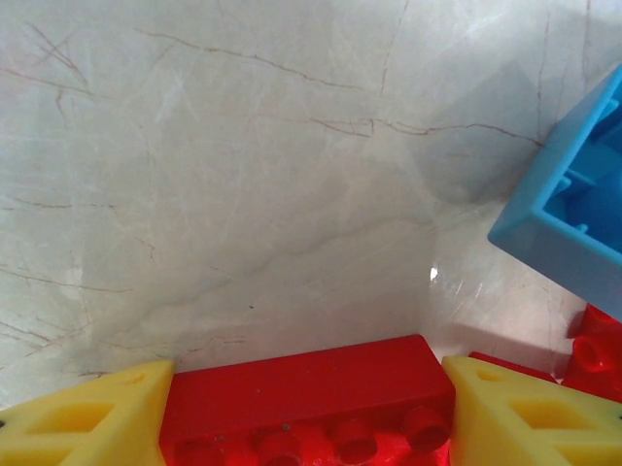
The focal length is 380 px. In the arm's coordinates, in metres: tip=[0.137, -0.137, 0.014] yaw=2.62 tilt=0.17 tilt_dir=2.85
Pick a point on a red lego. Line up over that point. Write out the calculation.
Red lego: at (311, 383)
Going straight down, the gripper lands at: (308, 378)
Offset right in the picture ~ -0.001 m
Offset up in the picture ~ 0.005 m
Picture right, in the arm's axes = (cos(yaw), sin(yaw)) = (cos(2.62), sin(2.62)) = (-0.867, 0.498)
Picture up, in the arm's axes = (-sin(yaw), cos(yaw)) = (-0.498, -0.867)
Move = offset right * picture right + offset up * picture up = -0.001 * (-0.867, 0.498) + 0.005 * (-0.498, -0.867) = (-0.002, -0.005) m
Target = tip + move = (0.137, -0.137) + (-0.002, -0.005) = (0.135, -0.142) m
Distance to move = sqrt((-0.002)**2 + (-0.005)**2) = 0.005 m
Lined up before moving (within 0.02 m)? 0.005 < 0.02, so yes
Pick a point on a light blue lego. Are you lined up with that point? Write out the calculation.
Light blue lego: at (574, 215)
Going straight down, the gripper lands at: (308, 378)
Offset right in the picture ~ 0.043 m
Offset up in the picture ~ 0.046 m
Picture right, in the arm's axes = (cos(yaw), sin(yaw)) = (cos(2.62), sin(2.62)) = (-0.867, 0.498)
Picture up, in the arm's axes = (-sin(yaw), cos(yaw)) = (-0.498, -0.867)
Move = offset right * picture right + offset up * picture up = 0.043 * (-0.867, 0.498) + 0.046 * (-0.498, -0.867) = (-0.060, -0.018) m
Target = tip + move = (0.137, -0.137) + (-0.060, -0.018) = (0.077, -0.155) m
Distance to move = sqrt((-0.060)**2 + (-0.018)**2) = 0.063 m
Lined up (within 0.02 m)? 0.063 >= 0.02, so no
